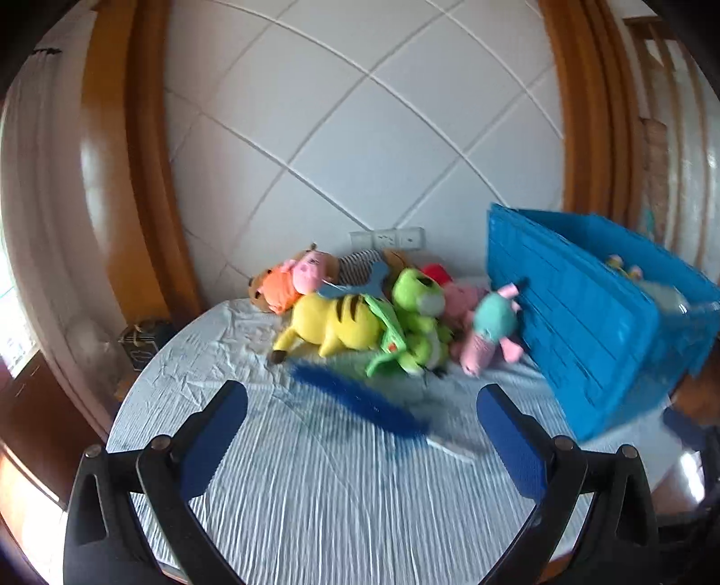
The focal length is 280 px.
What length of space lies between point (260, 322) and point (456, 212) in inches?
29.66

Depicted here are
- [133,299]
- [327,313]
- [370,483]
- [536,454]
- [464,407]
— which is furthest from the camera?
[133,299]

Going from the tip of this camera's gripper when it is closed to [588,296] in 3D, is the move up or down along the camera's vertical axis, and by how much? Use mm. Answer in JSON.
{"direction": "up", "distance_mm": 45}

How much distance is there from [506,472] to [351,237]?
81.8cm

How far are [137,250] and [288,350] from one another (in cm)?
71.3

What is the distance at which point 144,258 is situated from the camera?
769 mm

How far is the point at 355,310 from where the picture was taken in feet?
2.002

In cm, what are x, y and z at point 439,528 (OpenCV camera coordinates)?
(11.2, 31.5, 28.0)

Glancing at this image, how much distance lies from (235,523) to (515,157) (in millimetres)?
1257

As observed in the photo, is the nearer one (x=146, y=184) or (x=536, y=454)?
(x=536, y=454)

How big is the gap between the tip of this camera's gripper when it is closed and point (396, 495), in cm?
33.2

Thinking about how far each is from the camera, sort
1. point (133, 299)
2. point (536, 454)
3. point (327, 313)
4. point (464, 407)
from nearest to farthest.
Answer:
point (536, 454) < point (464, 407) < point (327, 313) < point (133, 299)

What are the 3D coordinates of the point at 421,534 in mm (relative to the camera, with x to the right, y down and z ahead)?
(86, 319, 276)

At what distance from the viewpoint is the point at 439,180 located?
0.842 metres

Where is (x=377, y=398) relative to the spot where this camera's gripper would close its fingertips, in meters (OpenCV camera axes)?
(0.034, 0.141, 0.367)

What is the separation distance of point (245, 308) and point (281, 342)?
1.109ft

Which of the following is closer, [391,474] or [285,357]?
[391,474]

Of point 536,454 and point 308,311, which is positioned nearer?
point 536,454

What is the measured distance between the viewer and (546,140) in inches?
29.01

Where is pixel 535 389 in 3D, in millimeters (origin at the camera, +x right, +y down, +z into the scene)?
(365, 176, 470)

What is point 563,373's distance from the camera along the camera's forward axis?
0.358m

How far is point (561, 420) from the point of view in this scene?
38.9 centimetres

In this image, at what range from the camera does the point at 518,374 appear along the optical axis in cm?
51.4

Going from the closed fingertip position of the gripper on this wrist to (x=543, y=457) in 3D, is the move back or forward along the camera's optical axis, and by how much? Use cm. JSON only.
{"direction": "back", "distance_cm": 7.2}

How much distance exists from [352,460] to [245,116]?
99.9cm

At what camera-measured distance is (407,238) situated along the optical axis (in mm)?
935

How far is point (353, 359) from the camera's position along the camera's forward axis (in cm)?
62.8
